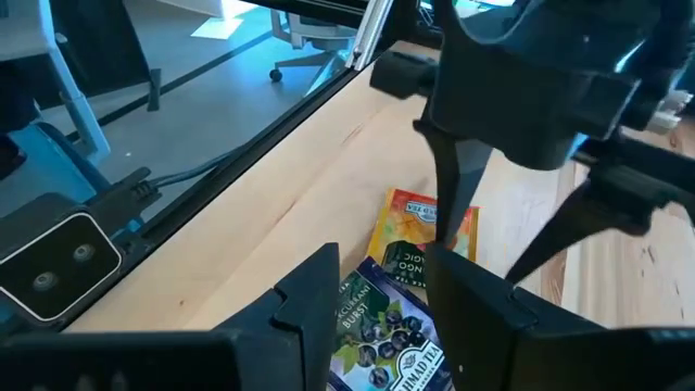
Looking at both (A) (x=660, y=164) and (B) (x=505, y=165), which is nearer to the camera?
(A) (x=660, y=164)

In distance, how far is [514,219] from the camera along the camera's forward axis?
24.4cm

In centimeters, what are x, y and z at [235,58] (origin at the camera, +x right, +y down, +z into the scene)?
(-75.1, -87.0, 220.7)

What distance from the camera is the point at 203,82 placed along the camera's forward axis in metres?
1.978

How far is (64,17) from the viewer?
146.1cm

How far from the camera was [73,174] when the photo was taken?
0.566 m

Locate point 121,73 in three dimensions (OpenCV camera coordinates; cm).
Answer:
(-117.4, -61.9, 175.4)

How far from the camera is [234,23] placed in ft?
8.582

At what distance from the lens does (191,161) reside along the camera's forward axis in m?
1.490

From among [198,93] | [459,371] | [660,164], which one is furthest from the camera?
[198,93]

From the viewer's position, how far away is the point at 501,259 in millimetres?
220

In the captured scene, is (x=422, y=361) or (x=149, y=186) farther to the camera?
(x=149, y=186)

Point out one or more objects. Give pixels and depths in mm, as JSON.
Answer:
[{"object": "mango packet", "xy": [422, 235], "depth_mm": 226}]

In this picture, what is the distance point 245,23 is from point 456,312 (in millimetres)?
2988

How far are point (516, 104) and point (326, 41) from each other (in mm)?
1874

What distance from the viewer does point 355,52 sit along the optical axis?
15.41 inches

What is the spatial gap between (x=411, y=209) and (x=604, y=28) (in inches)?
6.14

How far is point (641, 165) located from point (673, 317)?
4.83 inches
